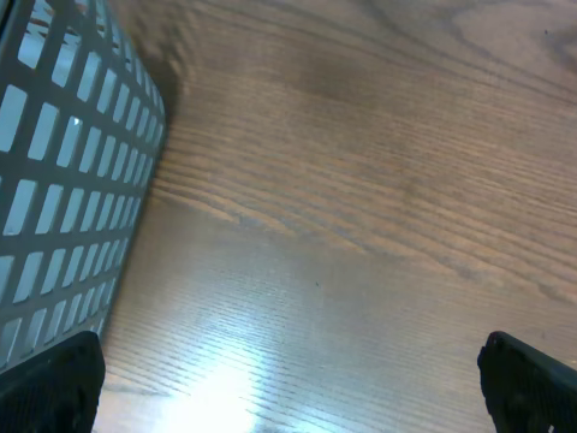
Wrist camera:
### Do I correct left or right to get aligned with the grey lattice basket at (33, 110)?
left

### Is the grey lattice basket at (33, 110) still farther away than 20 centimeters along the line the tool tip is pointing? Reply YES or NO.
NO

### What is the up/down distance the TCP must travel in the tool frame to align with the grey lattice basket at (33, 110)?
up 4.0 centimeters

